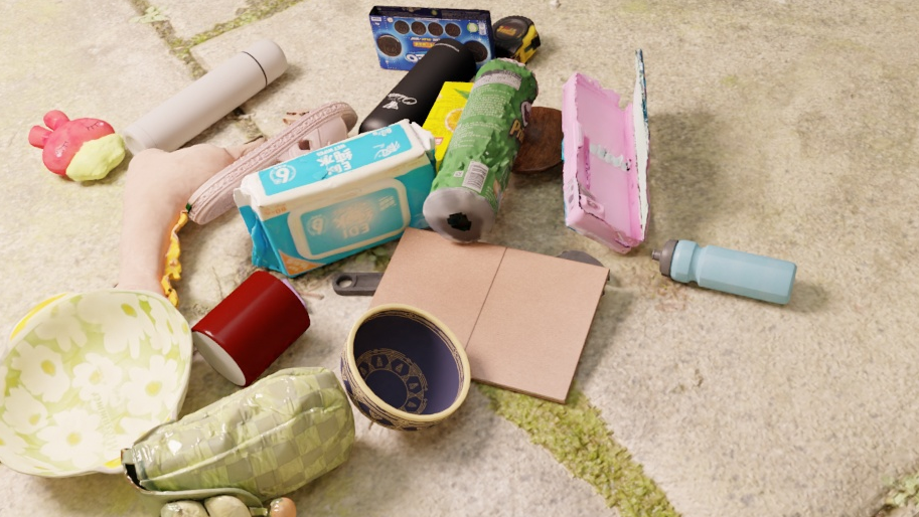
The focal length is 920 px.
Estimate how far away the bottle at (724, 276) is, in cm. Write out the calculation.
Edges: (652, 254), (793, 284)
Physical size across the line of sight ≈ 13.4 cm
Apparent size = √((793 − 652)² + (284 − 254)²) = 144 px
Distance = focal length × physical size / apparent size = 920 × 13.4 / 144 = 85.6 cm
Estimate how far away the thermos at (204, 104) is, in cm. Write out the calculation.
Edges: (129, 152), (281, 48)
Physical size across the line of sight ≈ 22.3 cm
Apparent size = √((281 − 129)² + (152 − 48)²) = 184 px
Distance = focal length × physical size / apparent size = 920 × 22.3 / 184 = 111.5 cm
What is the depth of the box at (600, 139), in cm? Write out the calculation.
Edges: (636, 51), (641, 242)
Physical size across the line of sight ≈ 19.5 cm
Apparent size = √((641 − 636)² + (242 − 51)²) = 191 px
Distance = focal length × physical size / apparent size = 920 × 19.5 / 191 = 93.9 cm
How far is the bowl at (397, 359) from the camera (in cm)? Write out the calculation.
Edges: (340, 368), (470, 369)
Physical size across the line of sight ≈ 11.3 cm
Apparent size = √((470 − 340)² + (369 − 368)²) = 130 px
Distance = focal length × physical size / apparent size = 920 × 11.3 / 130 = 80.0 cm
